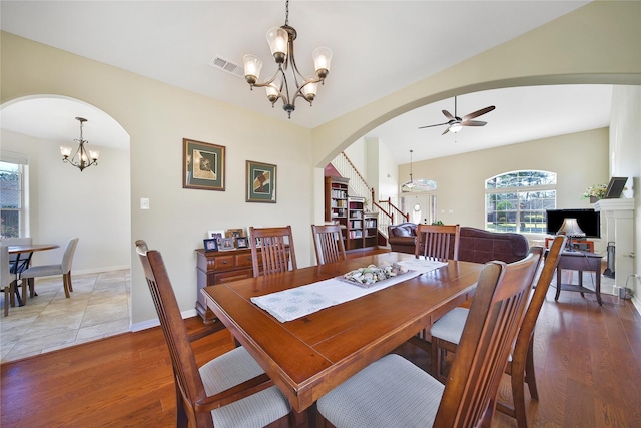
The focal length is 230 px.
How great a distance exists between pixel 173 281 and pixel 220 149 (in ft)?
5.44

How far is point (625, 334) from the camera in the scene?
2.17 m

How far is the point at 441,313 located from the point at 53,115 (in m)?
5.36

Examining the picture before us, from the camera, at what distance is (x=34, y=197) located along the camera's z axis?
410cm

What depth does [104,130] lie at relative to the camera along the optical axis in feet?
13.1

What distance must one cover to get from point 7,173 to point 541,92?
10.00 meters

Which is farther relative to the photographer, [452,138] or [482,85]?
[452,138]

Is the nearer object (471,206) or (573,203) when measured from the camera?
(573,203)

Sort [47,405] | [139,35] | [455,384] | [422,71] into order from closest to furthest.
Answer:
1. [455,384]
2. [47,405]
3. [139,35]
4. [422,71]

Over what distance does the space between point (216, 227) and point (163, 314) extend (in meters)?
2.32

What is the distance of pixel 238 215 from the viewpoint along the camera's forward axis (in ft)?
10.2

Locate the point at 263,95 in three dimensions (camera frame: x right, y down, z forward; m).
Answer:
(-0.71, -1.48, 2.87)

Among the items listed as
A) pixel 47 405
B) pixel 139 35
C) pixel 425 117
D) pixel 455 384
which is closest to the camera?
pixel 455 384

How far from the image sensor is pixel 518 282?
57cm

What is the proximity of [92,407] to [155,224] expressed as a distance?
158cm

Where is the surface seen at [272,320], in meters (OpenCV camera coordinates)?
(-0.20, 0.44, 0.96)

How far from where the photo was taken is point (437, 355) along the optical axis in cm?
151

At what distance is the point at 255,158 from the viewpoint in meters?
3.26

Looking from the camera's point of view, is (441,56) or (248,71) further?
(441,56)

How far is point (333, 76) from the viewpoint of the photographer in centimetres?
247

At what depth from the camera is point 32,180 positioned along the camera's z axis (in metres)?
4.09

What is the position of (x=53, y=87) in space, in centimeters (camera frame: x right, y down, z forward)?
(-236, -112, 203)

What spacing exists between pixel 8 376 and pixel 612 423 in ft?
12.9
